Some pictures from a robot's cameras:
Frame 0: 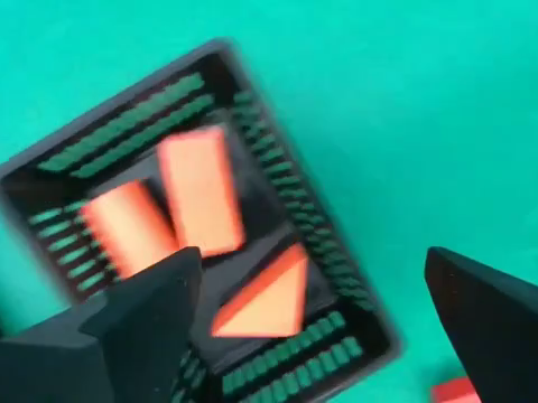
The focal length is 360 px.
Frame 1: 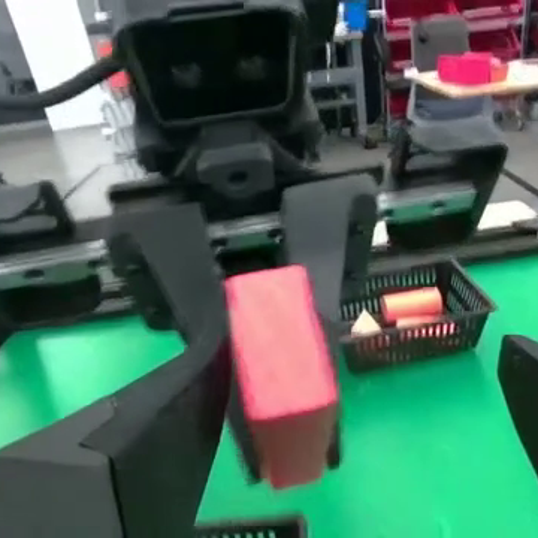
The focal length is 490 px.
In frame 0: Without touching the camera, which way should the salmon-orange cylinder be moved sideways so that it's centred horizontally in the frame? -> right
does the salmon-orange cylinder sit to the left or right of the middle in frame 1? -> right
